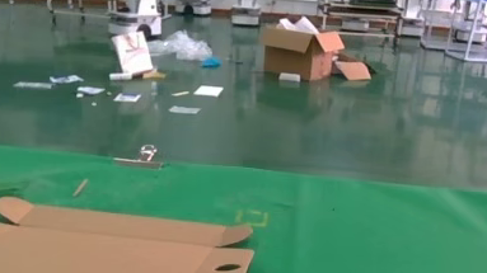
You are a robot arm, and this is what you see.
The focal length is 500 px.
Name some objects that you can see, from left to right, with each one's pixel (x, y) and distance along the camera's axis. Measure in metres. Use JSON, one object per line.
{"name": "clear plastic bag", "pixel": [181, 45], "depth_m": 4.885}
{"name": "brown cardboard box", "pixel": [286, 51], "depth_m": 4.175}

